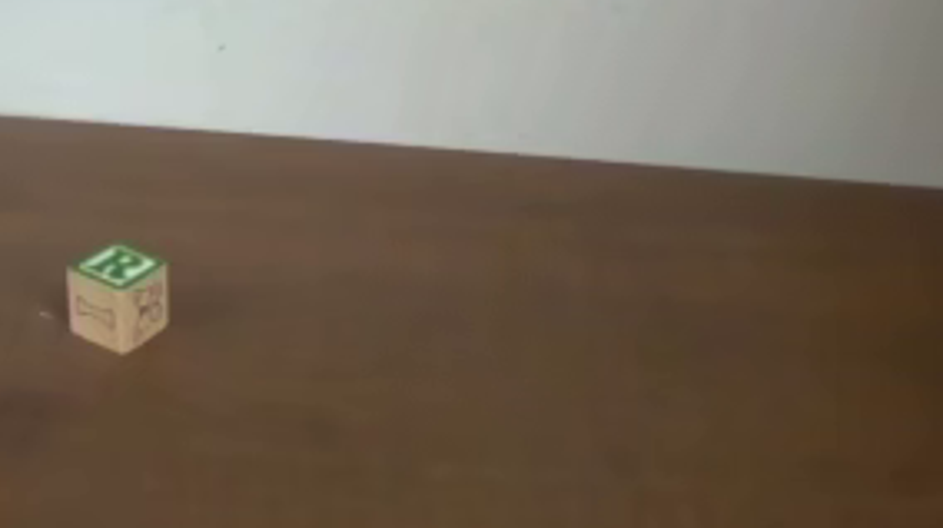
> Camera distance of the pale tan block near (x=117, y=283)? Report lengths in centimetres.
approx. 42.6 centimetres
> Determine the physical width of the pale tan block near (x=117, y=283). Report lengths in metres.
approx. 0.041 metres
